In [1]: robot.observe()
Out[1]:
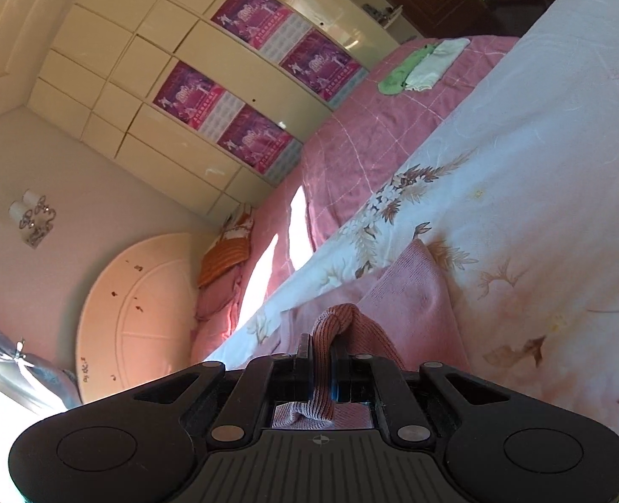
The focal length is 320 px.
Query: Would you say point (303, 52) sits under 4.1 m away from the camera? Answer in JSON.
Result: {"value": true}
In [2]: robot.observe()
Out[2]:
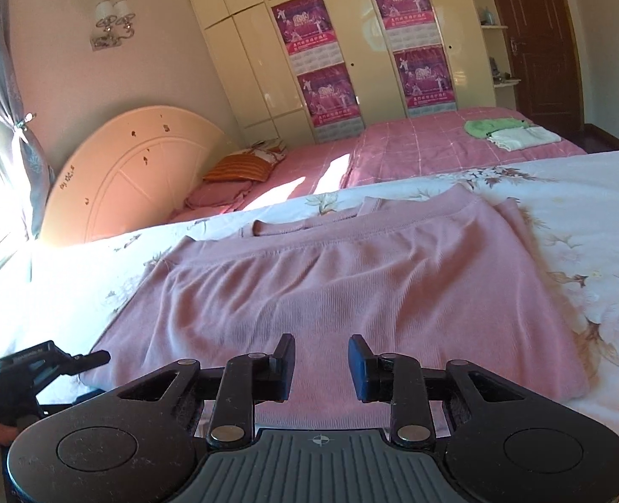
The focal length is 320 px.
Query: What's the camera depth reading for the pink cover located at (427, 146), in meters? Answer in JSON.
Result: {"value_m": 1.237}
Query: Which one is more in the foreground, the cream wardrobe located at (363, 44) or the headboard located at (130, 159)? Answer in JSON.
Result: {"value": "headboard"}
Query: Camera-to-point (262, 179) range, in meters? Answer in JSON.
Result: {"value_m": 1.712}
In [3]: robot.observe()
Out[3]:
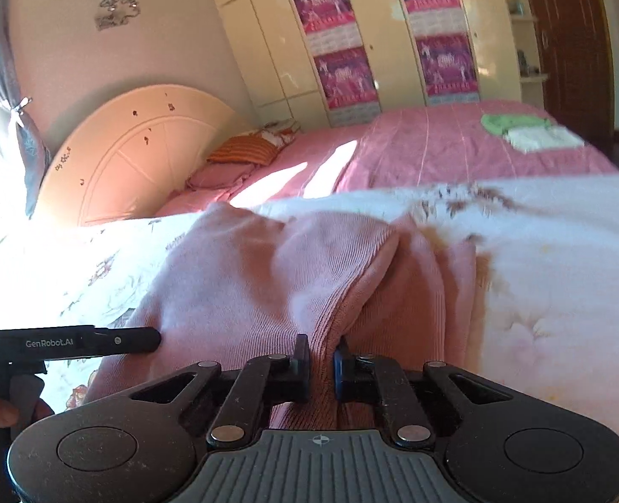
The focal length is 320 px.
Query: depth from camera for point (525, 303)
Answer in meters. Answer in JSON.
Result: {"value_m": 0.174}
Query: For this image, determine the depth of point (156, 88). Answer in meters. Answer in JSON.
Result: {"value_m": 1.416}
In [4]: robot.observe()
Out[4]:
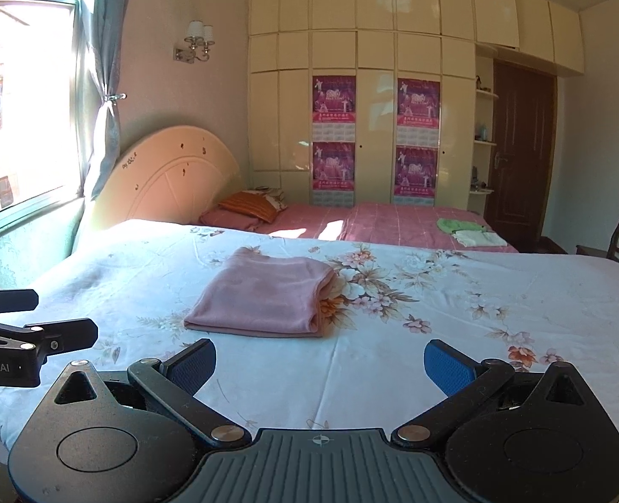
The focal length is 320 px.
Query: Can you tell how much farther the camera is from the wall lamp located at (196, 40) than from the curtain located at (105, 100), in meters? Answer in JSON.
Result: {"value_m": 0.468}
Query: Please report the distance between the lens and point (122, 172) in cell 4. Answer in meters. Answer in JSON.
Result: {"value_m": 1.249}
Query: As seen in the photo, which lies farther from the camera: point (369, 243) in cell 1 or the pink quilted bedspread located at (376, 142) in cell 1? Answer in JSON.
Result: {"value": "pink quilted bedspread located at (376, 142) in cell 1"}
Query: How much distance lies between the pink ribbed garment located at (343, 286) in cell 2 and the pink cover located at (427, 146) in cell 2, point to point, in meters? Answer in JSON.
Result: {"value_m": 1.157}
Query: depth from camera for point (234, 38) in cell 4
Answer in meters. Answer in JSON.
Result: {"value_m": 2.180}
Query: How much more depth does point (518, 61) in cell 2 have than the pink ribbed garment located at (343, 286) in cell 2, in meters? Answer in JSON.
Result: {"value_m": 1.663}
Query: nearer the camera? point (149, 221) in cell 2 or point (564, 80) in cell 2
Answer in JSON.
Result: {"value": "point (149, 221) in cell 2"}
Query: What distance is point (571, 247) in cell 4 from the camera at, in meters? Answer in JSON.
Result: {"value_m": 2.496}
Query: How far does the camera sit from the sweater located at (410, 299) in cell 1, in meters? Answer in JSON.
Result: {"value_m": 0.228}
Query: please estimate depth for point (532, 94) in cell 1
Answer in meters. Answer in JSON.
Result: {"value_m": 0.211}
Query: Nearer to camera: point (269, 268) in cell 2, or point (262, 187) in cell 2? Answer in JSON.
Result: {"value": "point (269, 268) in cell 2"}
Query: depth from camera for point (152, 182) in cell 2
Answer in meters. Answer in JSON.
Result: {"value_m": 1.465}
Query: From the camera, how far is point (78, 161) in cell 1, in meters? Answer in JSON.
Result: {"value_m": 1.866}
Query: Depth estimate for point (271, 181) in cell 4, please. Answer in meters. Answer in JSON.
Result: {"value_m": 2.927}
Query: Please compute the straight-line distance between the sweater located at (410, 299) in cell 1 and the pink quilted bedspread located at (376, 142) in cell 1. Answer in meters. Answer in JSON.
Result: {"value_m": 0.910}
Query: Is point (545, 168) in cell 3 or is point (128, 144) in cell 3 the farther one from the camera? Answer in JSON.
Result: {"value": "point (128, 144) in cell 3"}
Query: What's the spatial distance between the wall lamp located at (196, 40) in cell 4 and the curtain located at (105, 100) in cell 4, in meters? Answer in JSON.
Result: {"value_m": 0.790}
